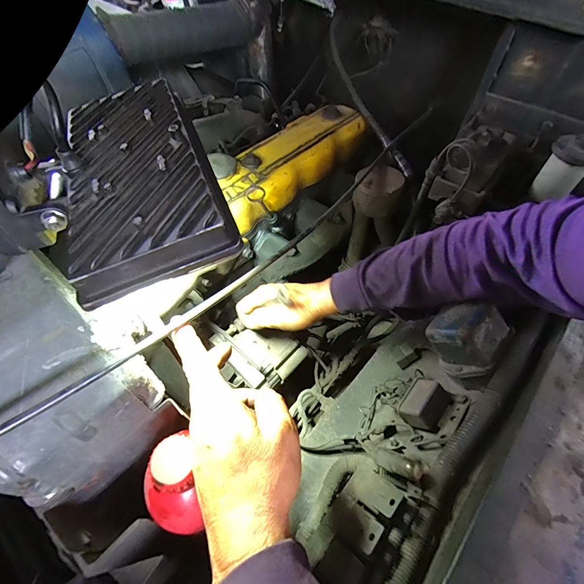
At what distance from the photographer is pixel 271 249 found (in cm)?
57.3

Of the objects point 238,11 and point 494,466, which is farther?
point 238,11

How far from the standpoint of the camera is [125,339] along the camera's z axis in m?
0.284

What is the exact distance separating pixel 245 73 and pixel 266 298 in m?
0.712

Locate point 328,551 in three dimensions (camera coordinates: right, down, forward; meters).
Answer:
(0.030, 0.210, 0.257)

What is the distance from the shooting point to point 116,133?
0.251 m

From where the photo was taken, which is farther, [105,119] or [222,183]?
[222,183]

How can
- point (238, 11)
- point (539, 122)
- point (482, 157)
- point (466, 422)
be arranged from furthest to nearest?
1. point (238, 11)
2. point (539, 122)
3. point (482, 157)
4. point (466, 422)

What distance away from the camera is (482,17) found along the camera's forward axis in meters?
0.452

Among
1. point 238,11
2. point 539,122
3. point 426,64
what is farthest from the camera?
point 238,11

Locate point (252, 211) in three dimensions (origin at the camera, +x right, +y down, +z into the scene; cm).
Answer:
(-6.8, -13.9, 55.0)

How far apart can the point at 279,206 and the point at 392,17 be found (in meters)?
0.401

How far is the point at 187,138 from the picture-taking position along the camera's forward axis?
0.237m

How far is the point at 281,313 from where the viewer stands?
426 mm

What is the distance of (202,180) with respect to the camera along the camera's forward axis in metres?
0.205

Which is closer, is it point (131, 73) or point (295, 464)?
point (295, 464)

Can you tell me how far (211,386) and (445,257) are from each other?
263mm

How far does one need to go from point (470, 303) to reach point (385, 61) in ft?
1.904

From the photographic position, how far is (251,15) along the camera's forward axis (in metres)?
0.719

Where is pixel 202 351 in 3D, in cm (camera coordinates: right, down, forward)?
(-7.2, 4.9, 25.7)

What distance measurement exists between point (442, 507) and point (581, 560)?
0.091 metres

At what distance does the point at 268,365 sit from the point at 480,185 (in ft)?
1.369

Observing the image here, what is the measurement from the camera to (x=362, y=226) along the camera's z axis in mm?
595
